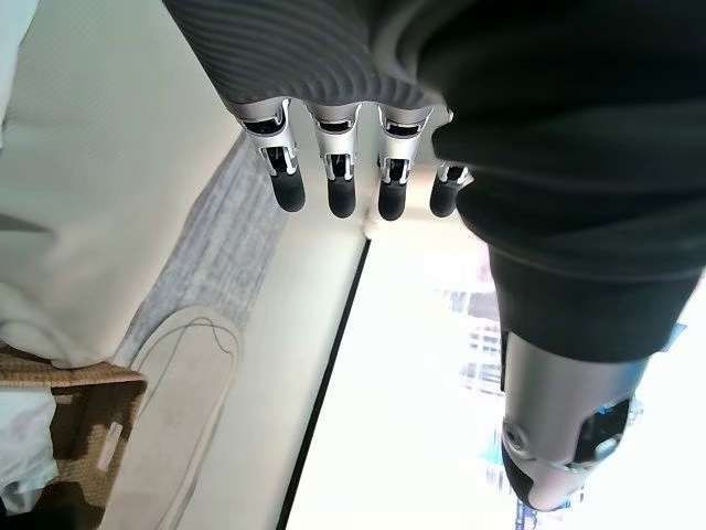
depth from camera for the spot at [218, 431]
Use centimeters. 119 cm.
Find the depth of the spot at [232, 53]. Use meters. 0.08 m.
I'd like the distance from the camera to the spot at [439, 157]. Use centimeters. 7 cm.
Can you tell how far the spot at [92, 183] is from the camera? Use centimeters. 32 cm.
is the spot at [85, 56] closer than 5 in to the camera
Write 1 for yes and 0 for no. 0
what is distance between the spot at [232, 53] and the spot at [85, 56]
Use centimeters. 30 cm.
